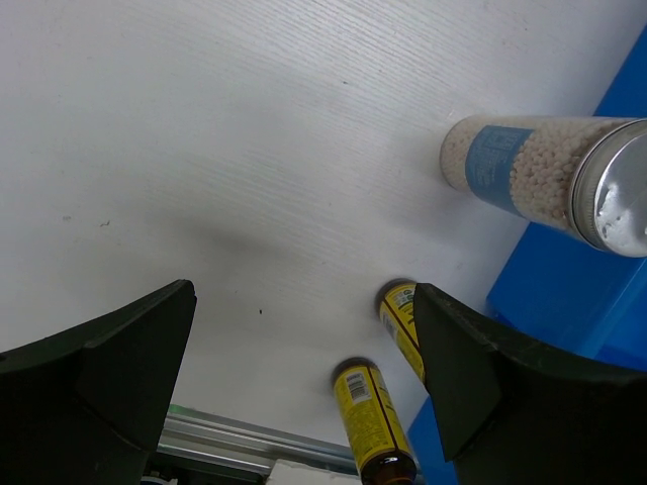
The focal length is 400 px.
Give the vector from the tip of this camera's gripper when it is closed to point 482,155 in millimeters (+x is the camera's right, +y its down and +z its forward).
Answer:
(108, -73, 93)

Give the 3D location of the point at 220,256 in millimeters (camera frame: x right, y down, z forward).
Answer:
(-72, 7, 303)

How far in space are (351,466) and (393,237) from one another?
0.775 feet

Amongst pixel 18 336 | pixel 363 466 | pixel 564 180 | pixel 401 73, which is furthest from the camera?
pixel 18 336

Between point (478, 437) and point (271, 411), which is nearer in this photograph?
point (478, 437)

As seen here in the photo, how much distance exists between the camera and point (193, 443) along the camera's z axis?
1.183 feet

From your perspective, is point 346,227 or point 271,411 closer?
point 346,227

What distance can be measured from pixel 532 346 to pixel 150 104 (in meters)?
0.265

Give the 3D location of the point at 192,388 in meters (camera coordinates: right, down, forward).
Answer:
(-0.105, 0.122, 0.338)

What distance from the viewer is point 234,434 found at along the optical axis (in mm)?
362

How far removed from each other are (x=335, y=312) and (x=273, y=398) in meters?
0.098

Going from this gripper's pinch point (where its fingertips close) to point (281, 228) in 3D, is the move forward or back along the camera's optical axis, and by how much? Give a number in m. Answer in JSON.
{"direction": "forward", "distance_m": 0.152}

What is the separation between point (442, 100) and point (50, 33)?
0.858ft

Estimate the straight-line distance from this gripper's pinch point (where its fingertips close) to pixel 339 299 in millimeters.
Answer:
181

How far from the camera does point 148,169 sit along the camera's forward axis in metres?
0.277

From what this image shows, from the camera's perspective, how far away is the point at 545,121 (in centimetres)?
20.8

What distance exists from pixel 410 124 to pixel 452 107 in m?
0.033

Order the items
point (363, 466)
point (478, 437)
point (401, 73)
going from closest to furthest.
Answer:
1. point (478, 437)
2. point (363, 466)
3. point (401, 73)

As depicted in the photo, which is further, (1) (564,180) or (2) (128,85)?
(2) (128,85)

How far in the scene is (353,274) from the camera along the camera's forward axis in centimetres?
32.1

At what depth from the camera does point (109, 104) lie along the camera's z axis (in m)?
0.261

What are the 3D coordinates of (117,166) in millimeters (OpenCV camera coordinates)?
(-138, -56, 274)

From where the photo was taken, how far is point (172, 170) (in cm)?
27.9

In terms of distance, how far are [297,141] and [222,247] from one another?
0.096 meters

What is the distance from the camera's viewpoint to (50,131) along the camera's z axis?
0.262 metres

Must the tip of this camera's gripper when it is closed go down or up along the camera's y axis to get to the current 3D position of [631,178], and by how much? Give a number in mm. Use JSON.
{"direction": "up", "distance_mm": 44}

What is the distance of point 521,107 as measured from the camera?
11.54 inches
